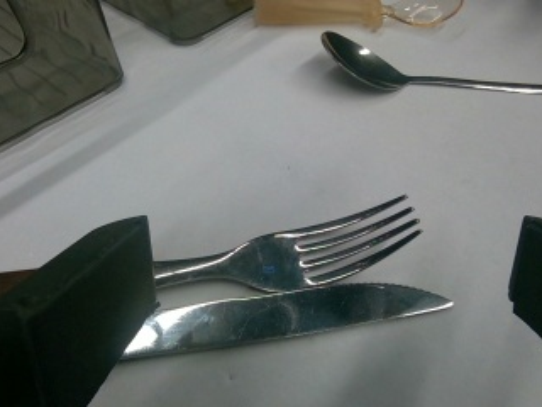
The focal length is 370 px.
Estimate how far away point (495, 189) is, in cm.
16.4
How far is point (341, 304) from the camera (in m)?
0.125
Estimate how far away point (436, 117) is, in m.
0.188
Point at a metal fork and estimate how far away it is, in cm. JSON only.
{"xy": [293, 258], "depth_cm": 13.5}
